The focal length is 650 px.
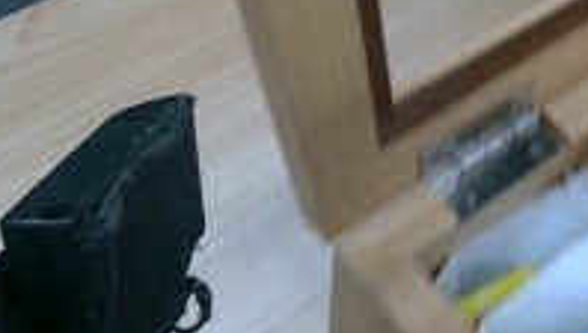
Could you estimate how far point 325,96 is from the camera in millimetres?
124

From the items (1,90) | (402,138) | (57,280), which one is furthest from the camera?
(1,90)

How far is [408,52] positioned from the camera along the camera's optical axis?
268 millimetres

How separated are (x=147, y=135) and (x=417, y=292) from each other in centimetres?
7.5

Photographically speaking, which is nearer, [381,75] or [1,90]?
[381,75]

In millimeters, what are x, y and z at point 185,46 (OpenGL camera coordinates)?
(-44, 50, -273)

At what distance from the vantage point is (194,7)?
11.21 inches

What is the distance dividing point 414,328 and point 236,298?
0.308ft

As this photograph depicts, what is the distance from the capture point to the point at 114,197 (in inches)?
3.01

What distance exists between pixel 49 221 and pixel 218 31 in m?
0.216

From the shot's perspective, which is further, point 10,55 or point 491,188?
point 10,55

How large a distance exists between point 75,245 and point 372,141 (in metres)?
0.079

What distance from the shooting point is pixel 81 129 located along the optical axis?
25.3 cm

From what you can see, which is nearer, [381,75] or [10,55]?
[381,75]

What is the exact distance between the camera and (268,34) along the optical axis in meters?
0.112

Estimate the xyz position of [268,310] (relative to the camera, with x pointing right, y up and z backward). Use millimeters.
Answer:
(-7, -47, -213)

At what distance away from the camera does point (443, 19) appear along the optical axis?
0.911ft

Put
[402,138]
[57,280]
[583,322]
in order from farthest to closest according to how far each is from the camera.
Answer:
1. [583,322]
2. [402,138]
3. [57,280]

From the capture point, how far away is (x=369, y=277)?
13.9cm

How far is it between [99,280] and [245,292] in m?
0.145

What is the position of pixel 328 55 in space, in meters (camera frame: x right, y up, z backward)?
(0.007, 0.021, -0.119)

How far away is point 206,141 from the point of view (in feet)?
0.811
